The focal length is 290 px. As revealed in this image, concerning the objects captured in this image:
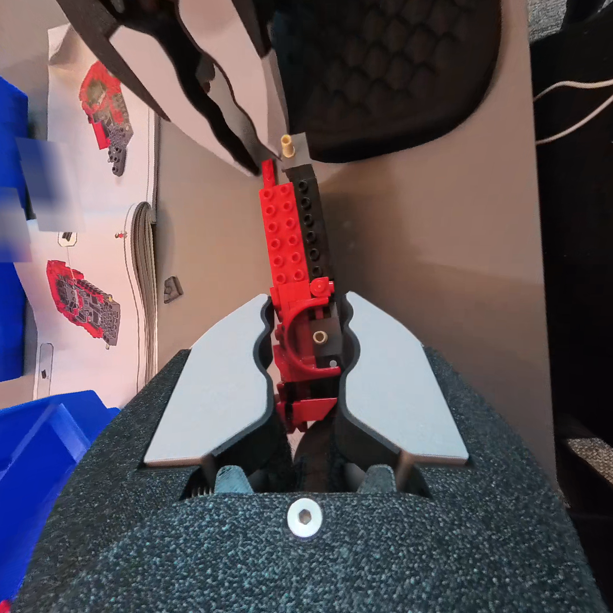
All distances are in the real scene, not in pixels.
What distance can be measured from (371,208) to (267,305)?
0.103 meters

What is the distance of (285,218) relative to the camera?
13.5 centimetres

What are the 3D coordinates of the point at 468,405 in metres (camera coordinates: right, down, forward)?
(0.041, 0.026, 0.073)

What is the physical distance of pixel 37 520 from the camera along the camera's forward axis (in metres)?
0.239

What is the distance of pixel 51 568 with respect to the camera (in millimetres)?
46

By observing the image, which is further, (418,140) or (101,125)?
(101,125)

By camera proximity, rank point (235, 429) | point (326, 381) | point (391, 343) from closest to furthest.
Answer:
point (235, 429) → point (391, 343) → point (326, 381)

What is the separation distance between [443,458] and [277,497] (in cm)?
3.6

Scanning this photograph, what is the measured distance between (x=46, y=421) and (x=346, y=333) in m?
0.201

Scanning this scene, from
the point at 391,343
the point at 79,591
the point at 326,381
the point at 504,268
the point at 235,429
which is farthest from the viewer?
the point at 504,268

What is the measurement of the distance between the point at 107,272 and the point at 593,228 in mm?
305

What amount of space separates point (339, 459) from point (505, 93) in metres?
0.221

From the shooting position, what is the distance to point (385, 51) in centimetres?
16.6

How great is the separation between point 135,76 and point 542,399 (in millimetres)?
273

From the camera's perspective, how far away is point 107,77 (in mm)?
255

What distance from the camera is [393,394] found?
0.251 ft

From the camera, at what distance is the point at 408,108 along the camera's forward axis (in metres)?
0.162

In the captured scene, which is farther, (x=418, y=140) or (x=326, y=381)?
(x=418, y=140)

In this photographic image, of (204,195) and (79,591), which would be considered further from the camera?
(204,195)

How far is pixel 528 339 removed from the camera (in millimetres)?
151

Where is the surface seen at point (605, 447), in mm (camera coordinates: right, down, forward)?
(733, 348, 698)

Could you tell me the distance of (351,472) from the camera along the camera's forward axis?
0.153 meters

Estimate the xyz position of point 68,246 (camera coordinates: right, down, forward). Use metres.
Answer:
(-0.186, -0.045, 0.227)
